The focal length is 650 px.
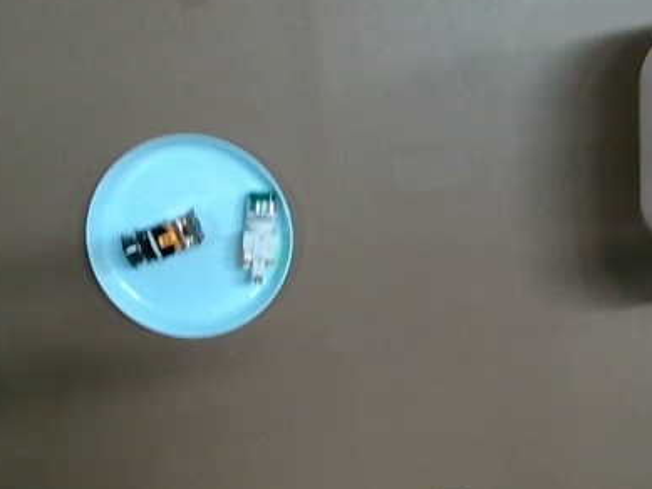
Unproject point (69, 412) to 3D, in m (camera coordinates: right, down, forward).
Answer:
(-0.252, 0.166, 0.618)

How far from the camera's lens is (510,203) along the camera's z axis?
2.006 feet

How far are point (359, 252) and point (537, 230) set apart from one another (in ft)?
0.550

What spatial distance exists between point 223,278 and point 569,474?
0.412 m

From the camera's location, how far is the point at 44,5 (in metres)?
0.539

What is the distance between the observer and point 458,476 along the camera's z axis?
2.196 ft

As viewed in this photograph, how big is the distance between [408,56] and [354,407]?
13.23 inches

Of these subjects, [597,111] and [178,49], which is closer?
[178,49]

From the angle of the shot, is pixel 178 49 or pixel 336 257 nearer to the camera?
pixel 178 49

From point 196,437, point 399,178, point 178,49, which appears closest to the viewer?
point 178,49

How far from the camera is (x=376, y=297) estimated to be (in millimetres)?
620

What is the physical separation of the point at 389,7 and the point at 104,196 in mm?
298

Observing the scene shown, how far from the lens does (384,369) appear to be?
2.088 feet

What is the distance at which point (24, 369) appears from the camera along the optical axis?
605 mm

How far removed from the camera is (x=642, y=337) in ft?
2.140

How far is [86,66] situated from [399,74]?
27.2 cm

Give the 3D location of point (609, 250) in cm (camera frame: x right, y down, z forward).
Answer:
(26.8, 0.6, 63.0)

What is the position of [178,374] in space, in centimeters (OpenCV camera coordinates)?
(-14.4, 12.6, 62.0)

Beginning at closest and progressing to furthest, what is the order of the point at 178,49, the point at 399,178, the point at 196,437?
the point at 178,49, the point at 399,178, the point at 196,437

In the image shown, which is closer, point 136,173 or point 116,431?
point 136,173

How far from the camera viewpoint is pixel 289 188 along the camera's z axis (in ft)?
1.937

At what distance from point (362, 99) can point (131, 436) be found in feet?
1.290

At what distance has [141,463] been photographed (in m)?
0.636
